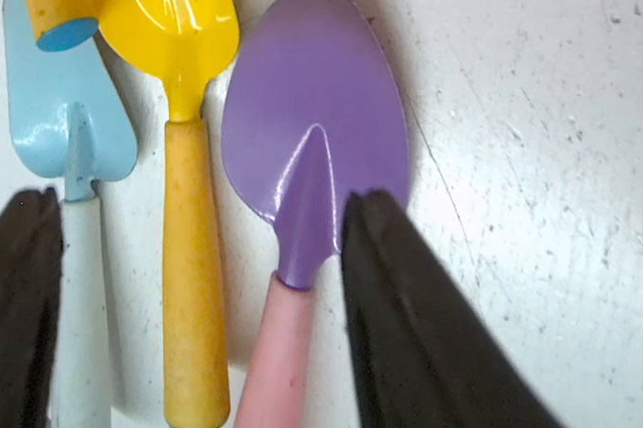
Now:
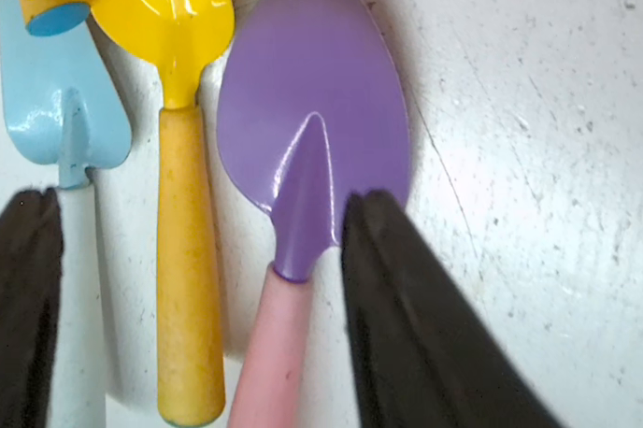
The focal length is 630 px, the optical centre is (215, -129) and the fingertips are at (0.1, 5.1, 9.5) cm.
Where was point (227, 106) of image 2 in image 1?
[231, 118]
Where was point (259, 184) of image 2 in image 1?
[262, 195]
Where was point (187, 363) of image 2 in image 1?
[193, 371]
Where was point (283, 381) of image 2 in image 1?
[287, 387]
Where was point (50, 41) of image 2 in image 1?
[59, 56]
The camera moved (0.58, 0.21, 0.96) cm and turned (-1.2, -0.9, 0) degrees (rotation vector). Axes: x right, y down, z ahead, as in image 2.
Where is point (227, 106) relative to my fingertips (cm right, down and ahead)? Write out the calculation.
Same point in image 1: (231, 118)
Lens distortion: small
Corrected for the turn = (231, 118) rotated by (1.2, 0.9, 0) degrees = (241, 103)
Shift in x = 241 - 227 = 14 px
Pixels from centre = 241 - 215 = 26 px
Depth = (focal length * move right - pixels from centre * move ahead) / shift = (630 * 0.58 - 26 * 0.96) / 14 = (365.4 - 24.96) / 14 = 340.44 / 14 = 24.3 cm
Right of the camera ~ 0.5 cm
Down from the camera ~ 8.5 cm
Offset = (right, down, depth) - fingertips = (0.5, 8.5, 24.3) - (0.1, 5.1, 9.5) = (0.4, 3.4, 14.8) cm
Between the fingers? no
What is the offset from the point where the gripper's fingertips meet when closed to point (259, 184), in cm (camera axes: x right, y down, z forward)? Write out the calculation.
Same point in image 1: (262, 195)
Lens distortion: small, but non-square pixels can throw off triangulation
Estimated depth ~ 23.7 cm
Right of the camera ~ 1.6 cm
Down from the camera ~ 11.0 cm
Offset = (right, down, depth) - fingertips = (1.6, 11.0, 23.7) - (0.1, 5.1, 9.5) = (1.5, 5.9, 14.2) cm
Between the fingers? no
